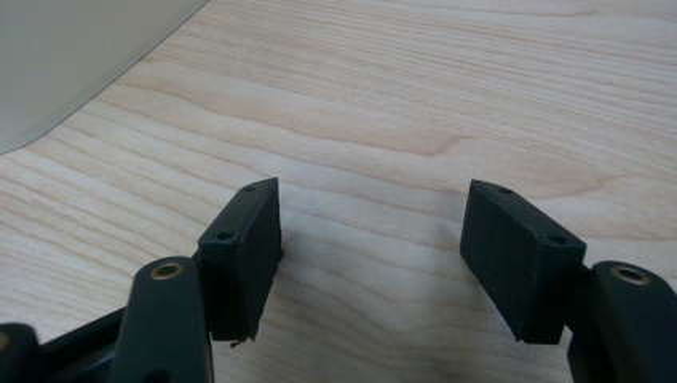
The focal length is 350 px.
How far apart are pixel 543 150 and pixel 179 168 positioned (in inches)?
5.20

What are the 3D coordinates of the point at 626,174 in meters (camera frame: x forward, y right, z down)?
(0.121, 0.101, -0.006)

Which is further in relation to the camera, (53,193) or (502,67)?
(502,67)

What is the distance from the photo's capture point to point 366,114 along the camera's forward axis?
0.445 ft

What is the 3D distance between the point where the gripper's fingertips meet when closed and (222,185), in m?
0.050

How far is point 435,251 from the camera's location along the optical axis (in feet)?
0.353

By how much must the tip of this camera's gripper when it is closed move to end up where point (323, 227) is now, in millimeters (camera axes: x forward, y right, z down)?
(0, -14, 5)

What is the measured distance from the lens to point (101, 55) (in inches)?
5.63

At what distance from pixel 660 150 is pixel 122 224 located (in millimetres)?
190

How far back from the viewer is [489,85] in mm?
142

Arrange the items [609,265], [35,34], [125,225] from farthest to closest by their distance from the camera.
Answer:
[35,34] > [125,225] > [609,265]

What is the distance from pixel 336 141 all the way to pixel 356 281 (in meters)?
0.053

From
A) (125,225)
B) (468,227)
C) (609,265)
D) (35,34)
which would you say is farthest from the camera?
(35,34)

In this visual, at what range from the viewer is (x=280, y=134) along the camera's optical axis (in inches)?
5.16

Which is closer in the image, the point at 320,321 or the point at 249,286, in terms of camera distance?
the point at 249,286

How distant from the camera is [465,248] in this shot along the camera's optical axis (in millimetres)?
104

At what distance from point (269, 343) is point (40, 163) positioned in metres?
0.108

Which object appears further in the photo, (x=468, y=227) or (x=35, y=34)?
(x=35, y=34)

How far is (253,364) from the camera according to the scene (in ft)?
0.303

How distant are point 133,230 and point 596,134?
16.8cm

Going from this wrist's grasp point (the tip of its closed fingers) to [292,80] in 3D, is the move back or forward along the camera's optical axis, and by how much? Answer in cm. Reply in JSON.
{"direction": "forward", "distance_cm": 3.3}

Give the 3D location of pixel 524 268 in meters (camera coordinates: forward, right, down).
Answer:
(0.069, 0.037, 0.015)

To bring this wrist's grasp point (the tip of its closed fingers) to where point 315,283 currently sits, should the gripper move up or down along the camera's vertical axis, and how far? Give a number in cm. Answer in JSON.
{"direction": "down", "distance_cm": 2.1}

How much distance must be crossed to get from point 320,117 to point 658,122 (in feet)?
0.426

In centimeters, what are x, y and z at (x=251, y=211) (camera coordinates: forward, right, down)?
(7.5, -1.9, 0.4)

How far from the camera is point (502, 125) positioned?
0.132m

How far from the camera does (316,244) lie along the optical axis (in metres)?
0.109
